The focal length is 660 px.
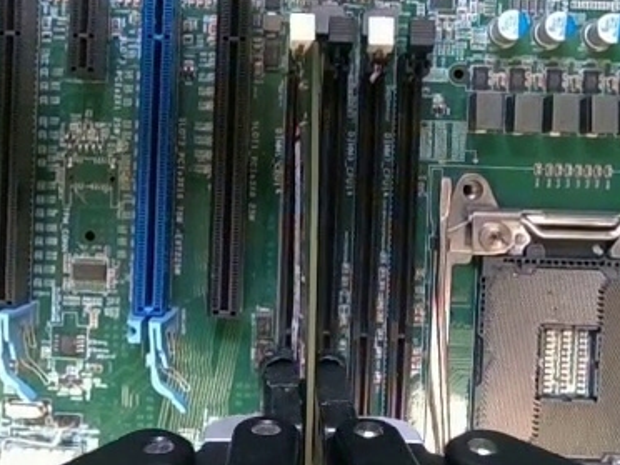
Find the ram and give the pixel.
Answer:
[305,287]

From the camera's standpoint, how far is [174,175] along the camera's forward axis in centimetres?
18.4

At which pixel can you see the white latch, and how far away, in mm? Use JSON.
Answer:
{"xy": [302, 29], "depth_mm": 165}

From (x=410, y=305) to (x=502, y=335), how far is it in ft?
0.09

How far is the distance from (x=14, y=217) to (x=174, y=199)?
0.04 meters

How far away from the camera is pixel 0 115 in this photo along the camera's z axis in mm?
174

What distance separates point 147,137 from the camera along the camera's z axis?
17.5cm

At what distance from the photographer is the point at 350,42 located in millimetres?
166

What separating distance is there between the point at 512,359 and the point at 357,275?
0.162 ft

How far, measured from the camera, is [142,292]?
0.577ft

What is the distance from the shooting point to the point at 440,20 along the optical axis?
18.5 centimetres

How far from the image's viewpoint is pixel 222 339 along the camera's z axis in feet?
0.62

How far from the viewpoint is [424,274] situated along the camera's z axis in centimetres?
18.8

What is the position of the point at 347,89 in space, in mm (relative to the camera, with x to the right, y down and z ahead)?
(10, -40, 183)

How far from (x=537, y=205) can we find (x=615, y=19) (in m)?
0.05

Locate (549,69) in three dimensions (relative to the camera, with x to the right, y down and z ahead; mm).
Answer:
(67, -46, 187)

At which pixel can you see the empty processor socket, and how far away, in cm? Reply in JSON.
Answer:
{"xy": [575, 347], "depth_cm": 19.2}
